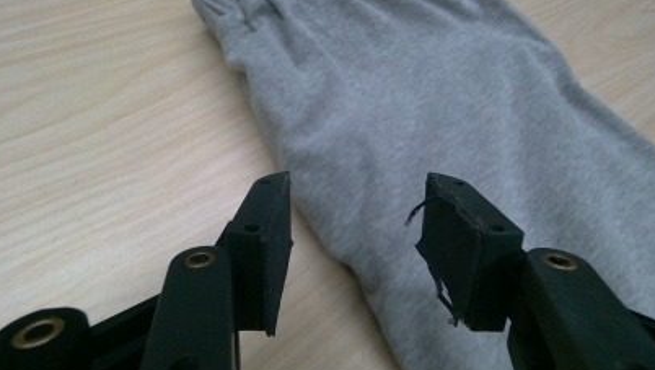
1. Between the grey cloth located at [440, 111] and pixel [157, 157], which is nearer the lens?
pixel [157, 157]
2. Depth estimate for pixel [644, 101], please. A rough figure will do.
around 0.24 meters
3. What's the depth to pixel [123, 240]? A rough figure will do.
around 0.15 meters
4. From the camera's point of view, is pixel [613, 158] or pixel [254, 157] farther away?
pixel [613, 158]
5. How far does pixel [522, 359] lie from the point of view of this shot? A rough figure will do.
around 0.07 meters
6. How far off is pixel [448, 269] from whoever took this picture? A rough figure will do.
around 0.09 meters
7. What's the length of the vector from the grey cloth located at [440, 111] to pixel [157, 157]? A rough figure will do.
around 0.15 meters
